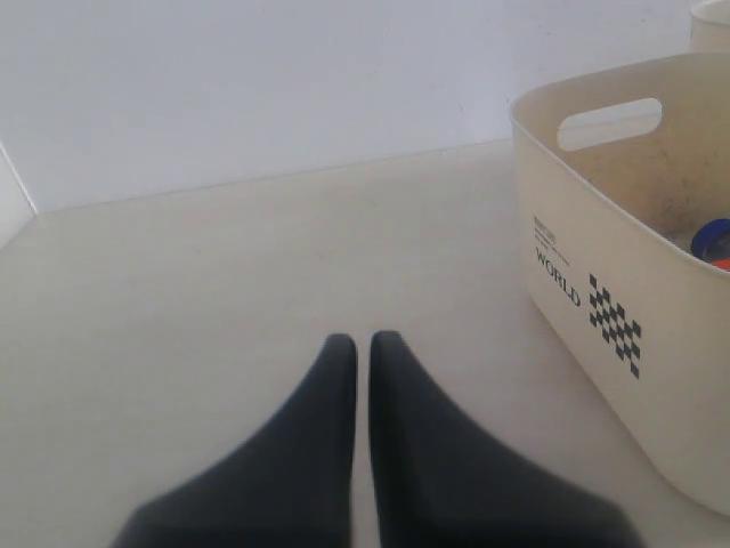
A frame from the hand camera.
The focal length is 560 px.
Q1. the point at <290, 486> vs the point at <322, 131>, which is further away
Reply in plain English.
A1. The point at <322, 131>, it's more distant.

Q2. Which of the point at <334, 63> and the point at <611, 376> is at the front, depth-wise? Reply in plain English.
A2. I'd say the point at <611, 376>.

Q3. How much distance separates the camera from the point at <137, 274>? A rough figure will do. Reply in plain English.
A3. 57 centimetres.

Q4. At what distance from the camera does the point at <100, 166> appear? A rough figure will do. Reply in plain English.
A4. I'd say 70 centimetres.

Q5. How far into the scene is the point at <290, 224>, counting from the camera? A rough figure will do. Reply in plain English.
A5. About 60 centimetres from the camera.

